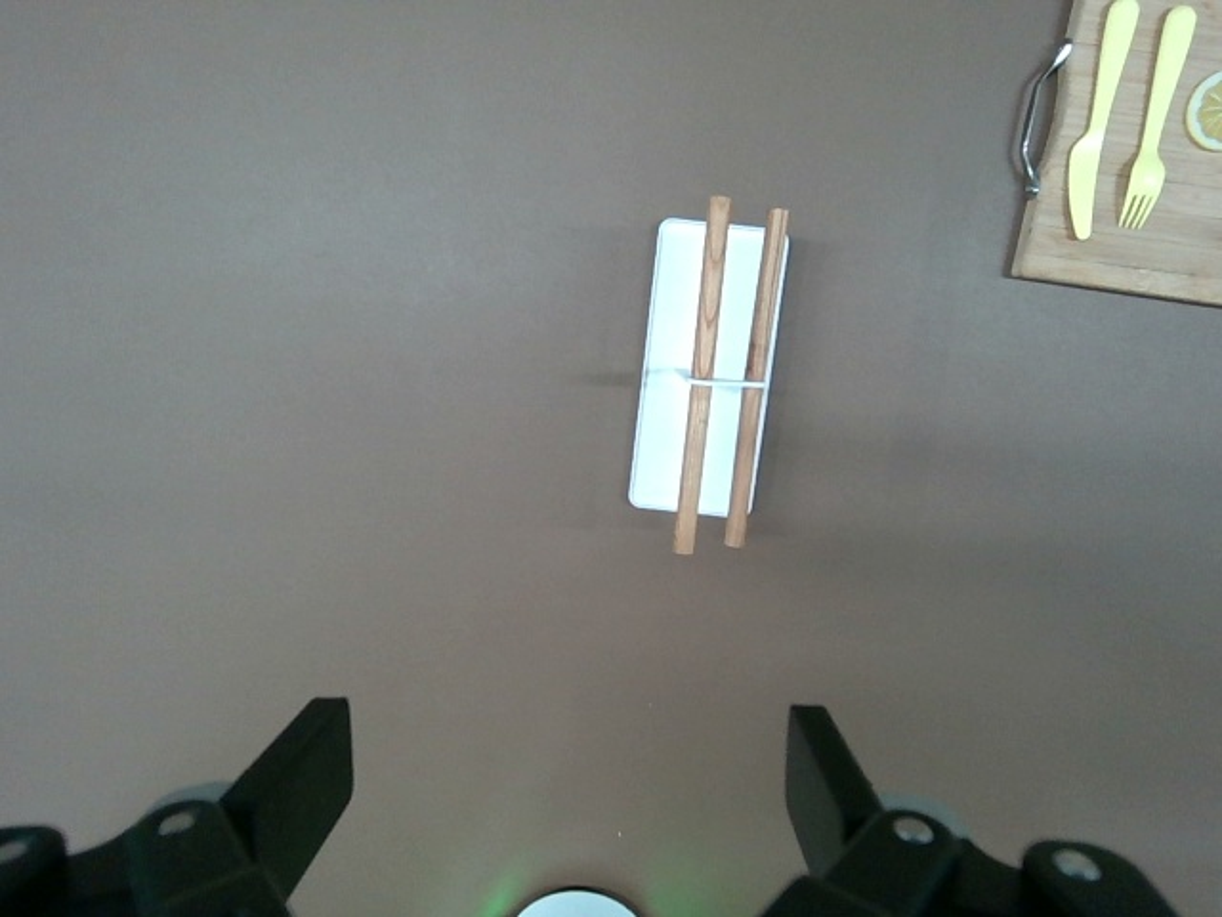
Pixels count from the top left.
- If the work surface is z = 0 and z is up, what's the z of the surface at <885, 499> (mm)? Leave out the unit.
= 0
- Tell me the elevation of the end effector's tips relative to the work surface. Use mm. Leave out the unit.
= 478
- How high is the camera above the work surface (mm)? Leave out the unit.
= 628
